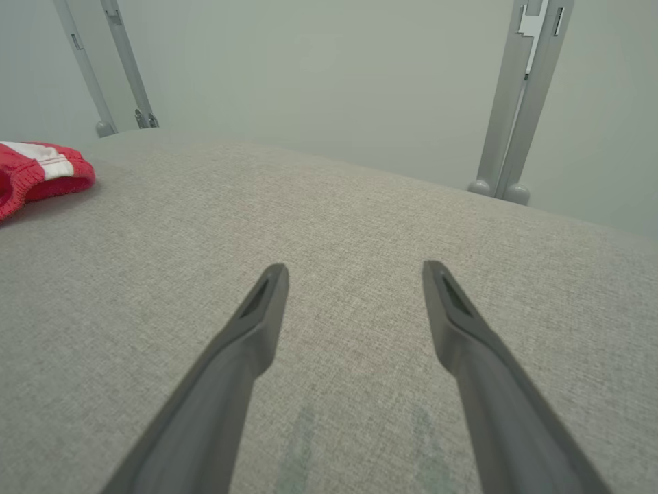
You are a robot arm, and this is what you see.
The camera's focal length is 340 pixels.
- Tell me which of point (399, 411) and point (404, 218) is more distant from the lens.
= point (404, 218)
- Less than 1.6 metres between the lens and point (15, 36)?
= Yes
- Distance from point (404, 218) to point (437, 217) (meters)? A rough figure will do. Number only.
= 0.03
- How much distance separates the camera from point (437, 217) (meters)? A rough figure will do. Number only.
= 0.27
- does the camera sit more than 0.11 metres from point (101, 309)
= Yes
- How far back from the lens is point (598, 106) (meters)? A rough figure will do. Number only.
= 0.46
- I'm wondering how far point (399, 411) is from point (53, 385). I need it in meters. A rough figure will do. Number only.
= 0.17
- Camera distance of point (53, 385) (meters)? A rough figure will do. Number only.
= 0.17
